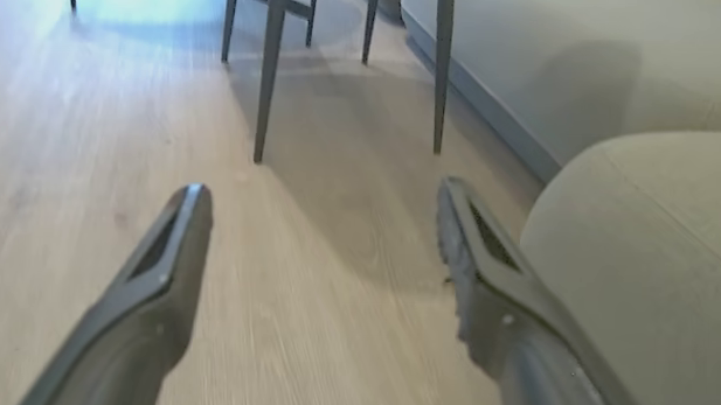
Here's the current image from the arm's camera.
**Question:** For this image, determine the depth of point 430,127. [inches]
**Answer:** roughly 50.3in

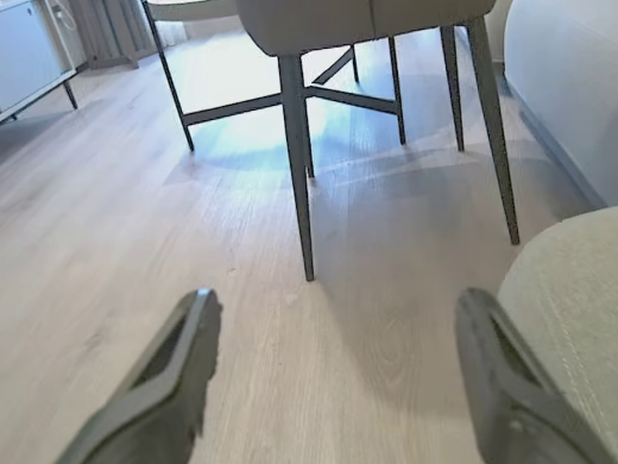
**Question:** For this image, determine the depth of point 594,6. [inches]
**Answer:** roughly 38.8in

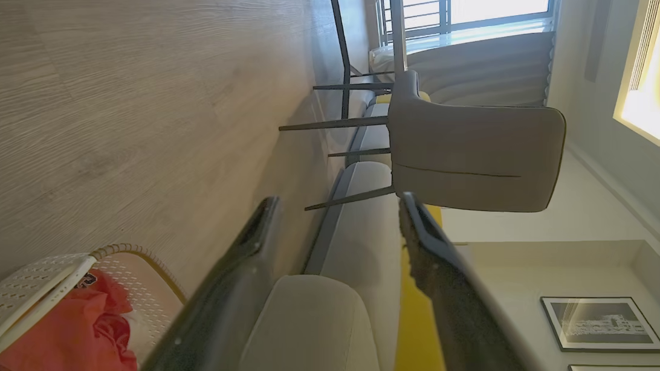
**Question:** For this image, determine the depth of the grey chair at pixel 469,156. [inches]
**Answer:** roughly 37.2in

